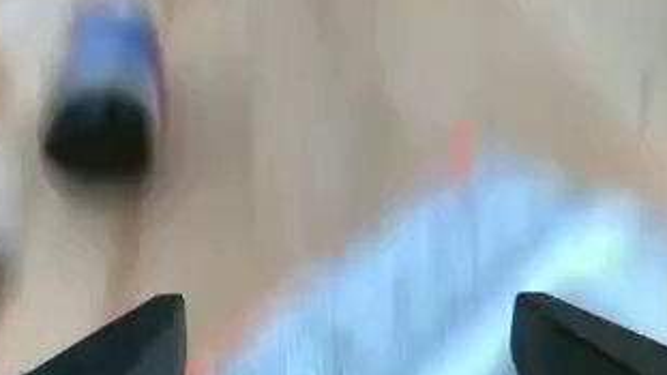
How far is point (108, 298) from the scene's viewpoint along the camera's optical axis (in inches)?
9.59

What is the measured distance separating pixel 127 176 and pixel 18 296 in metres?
0.06

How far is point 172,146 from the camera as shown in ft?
1.02

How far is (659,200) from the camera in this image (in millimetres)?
242

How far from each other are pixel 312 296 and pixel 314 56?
0.19 metres

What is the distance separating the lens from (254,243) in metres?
0.26

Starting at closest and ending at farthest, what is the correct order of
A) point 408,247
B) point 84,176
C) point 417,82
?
point 408,247 < point 84,176 < point 417,82

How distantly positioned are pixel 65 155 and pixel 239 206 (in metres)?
0.07

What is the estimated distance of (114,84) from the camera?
0.28 m

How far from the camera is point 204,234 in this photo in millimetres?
263

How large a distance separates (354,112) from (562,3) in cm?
12.9

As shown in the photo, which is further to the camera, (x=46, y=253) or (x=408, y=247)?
(x=46, y=253)

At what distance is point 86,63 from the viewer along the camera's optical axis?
0.943 ft

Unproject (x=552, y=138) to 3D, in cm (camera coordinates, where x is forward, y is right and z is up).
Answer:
(27.6, 8.4, 1.9)

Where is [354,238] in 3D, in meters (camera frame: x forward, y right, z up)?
(0.249, 0.007, -0.018)

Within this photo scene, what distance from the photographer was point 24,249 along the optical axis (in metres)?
0.27

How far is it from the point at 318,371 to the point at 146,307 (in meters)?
0.08

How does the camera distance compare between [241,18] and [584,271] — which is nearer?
[584,271]

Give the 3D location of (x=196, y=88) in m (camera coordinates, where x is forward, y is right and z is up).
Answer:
(0.350, -0.070, 0.050)

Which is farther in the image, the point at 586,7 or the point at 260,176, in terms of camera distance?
the point at 586,7

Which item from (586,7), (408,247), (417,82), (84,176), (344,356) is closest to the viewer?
(344,356)

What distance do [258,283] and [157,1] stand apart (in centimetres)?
27.4

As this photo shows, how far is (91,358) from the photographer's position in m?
0.08
